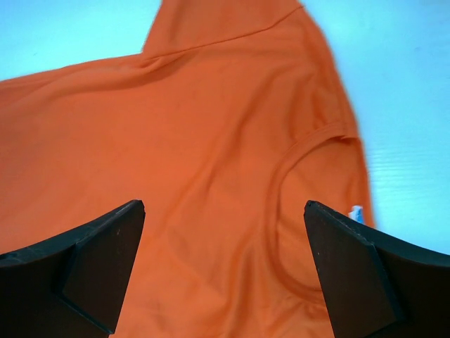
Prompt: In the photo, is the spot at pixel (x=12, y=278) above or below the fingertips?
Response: below

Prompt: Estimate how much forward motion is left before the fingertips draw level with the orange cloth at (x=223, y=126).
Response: 14.8 centimetres

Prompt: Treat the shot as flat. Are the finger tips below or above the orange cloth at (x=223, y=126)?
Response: below

